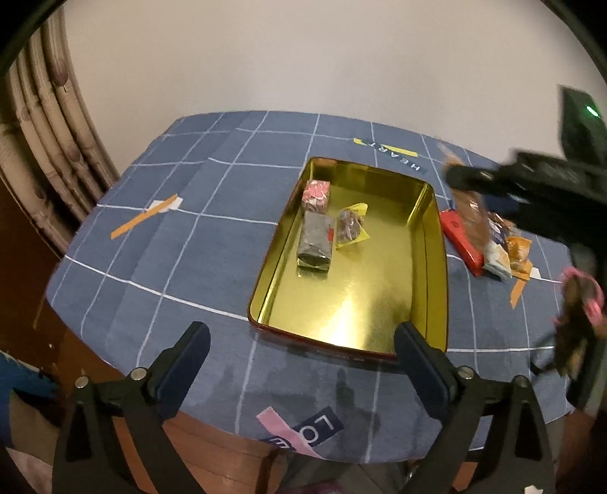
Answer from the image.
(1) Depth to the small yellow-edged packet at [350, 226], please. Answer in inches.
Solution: Its depth is about 10.2 in.
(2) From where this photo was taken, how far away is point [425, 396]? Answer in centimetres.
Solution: I'd estimate 6.9 cm.
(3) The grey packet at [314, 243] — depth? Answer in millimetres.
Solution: The depth is 242 mm.
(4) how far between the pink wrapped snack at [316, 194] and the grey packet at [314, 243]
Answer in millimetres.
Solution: My estimate is 79 mm.
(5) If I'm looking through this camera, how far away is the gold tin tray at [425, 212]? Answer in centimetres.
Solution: About 28.6 cm from the camera.
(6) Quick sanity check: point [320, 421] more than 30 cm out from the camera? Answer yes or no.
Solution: no
